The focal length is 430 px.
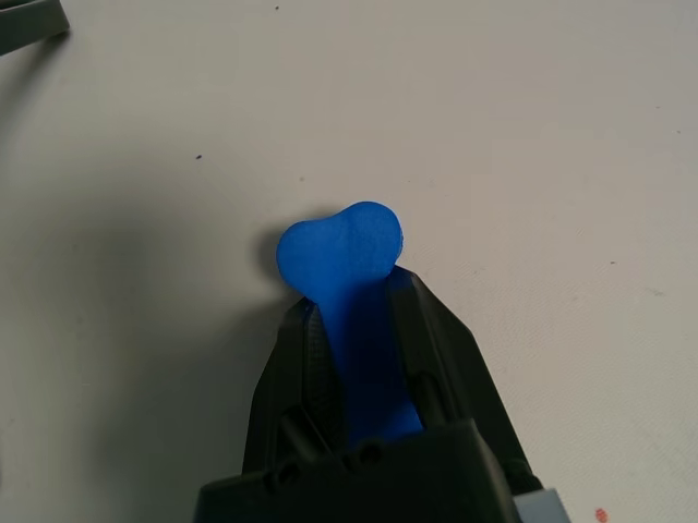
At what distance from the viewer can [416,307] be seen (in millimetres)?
99

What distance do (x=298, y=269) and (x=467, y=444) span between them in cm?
7.0

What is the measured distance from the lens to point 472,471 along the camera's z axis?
2.35 inches

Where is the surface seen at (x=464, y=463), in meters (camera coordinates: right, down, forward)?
(0.017, 0.029, 0.060)

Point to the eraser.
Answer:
[343, 256]

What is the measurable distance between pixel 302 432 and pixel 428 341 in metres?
0.032

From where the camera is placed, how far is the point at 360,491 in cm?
6.3

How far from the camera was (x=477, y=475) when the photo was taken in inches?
2.33

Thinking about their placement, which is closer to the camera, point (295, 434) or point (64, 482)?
point (295, 434)

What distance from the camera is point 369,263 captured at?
0.386 feet

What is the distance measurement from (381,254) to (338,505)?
2.66 inches

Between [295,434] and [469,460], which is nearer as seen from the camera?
[469,460]

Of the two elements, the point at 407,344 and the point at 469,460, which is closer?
the point at 469,460

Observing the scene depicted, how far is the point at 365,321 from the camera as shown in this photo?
0.118 meters

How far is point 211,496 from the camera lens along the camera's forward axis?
0.224 feet

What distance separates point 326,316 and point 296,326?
0.012 metres

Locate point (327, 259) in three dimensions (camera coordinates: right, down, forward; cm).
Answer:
(-0.4, 0.0, 11.8)

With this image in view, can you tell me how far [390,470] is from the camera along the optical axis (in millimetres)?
63
